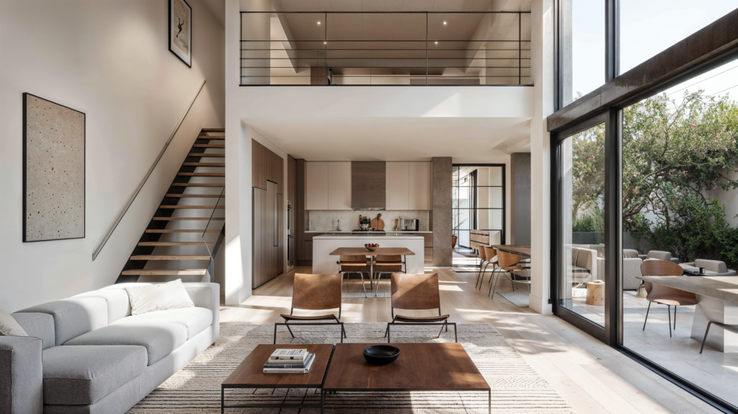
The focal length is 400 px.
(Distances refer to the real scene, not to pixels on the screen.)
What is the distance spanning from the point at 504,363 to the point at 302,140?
5297mm

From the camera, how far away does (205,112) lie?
7984 mm

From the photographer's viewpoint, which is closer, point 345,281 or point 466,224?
point 345,281

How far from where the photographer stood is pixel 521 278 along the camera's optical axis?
796cm

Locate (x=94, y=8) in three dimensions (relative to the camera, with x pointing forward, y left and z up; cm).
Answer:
(463, 315, 227)

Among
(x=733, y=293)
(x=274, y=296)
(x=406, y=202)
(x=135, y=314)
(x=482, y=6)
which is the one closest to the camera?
(x=733, y=293)

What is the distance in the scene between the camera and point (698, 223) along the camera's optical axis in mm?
2965

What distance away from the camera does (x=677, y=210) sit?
3131 mm

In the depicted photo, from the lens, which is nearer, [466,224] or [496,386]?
[496,386]

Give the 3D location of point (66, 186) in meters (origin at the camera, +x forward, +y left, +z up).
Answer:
(4.14, 3.09, 0.21)

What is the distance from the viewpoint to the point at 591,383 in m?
3.06

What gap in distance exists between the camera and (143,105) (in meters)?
5.70

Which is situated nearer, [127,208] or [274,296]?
[127,208]

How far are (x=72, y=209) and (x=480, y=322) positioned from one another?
4.66 meters

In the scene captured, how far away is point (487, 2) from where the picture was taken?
7.50 metres

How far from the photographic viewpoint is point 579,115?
4.36 m

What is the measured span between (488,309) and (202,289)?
365cm

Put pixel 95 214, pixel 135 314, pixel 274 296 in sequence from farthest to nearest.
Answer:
1. pixel 274 296
2. pixel 95 214
3. pixel 135 314

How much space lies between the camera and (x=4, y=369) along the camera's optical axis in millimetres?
2086

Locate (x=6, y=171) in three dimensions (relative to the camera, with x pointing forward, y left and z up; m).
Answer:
(3.46, 3.11, 0.31)

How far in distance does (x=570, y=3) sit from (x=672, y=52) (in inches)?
90.1

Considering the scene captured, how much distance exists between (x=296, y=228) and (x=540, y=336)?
6952 millimetres

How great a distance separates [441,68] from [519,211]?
169 inches
